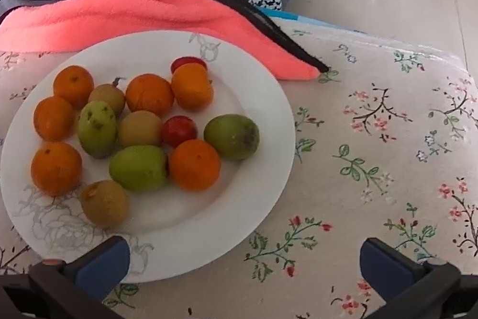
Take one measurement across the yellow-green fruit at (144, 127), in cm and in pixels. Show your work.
Real span ≈ 2.8 cm
Endpoints: (117, 129), (161, 127)
Span in pixels = sqrt((161 - 117)^2 + (129 - 127)^2) = 44 px
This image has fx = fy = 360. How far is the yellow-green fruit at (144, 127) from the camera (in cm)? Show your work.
Distance from the camera = focal length * real span / span in pixels = 360 * 2.8 / 44 = 22.9 cm
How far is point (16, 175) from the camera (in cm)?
20.7
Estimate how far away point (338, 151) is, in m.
0.245
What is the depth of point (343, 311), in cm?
18.6
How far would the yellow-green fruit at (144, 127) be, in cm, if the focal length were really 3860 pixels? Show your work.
Distance from the camera = focal length * real span / span in pixels = 3860 * 2.8 / 44 = 245.6 cm
